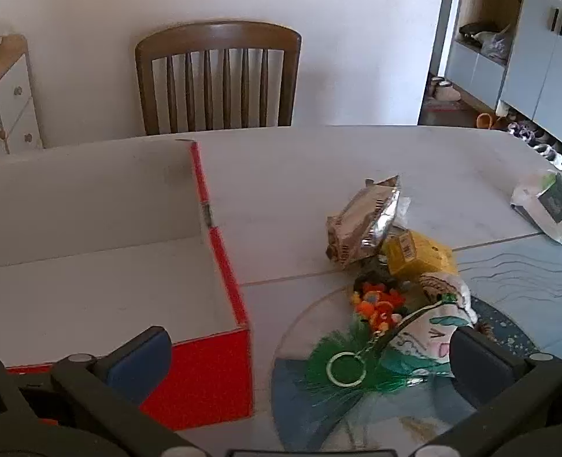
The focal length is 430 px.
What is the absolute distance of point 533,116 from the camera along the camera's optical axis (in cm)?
225.1

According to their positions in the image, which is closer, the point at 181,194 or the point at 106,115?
the point at 181,194

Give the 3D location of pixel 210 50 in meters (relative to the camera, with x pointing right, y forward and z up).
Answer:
(-0.198, 1.100, 0.481)

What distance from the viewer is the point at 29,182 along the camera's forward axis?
1.124ft

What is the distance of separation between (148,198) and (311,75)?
103.2 cm

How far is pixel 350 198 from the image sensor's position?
1.643 feet

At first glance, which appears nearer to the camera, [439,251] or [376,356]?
[376,356]

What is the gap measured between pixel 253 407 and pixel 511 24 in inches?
115.07

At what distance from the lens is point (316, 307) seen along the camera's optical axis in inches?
14.55

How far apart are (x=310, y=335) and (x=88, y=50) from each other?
106.8 cm

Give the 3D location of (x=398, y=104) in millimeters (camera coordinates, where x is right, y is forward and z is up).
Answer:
(408, 1444, 435)

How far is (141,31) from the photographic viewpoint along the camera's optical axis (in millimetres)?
1064

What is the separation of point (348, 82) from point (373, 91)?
0.101m

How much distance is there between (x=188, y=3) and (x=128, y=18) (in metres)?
0.170

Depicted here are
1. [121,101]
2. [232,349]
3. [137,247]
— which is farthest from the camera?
[121,101]

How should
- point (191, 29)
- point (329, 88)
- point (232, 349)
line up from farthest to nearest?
point (329, 88) > point (191, 29) > point (232, 349)

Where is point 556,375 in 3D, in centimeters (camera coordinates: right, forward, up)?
(5.9, 7.6, -3.2)

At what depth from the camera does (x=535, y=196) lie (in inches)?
18.83

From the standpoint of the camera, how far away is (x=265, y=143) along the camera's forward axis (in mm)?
592

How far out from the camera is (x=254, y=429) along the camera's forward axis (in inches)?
10.94

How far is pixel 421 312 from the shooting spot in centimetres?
29.8

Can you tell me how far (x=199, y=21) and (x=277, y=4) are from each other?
22.8cm

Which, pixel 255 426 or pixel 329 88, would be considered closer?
pixel 255 426
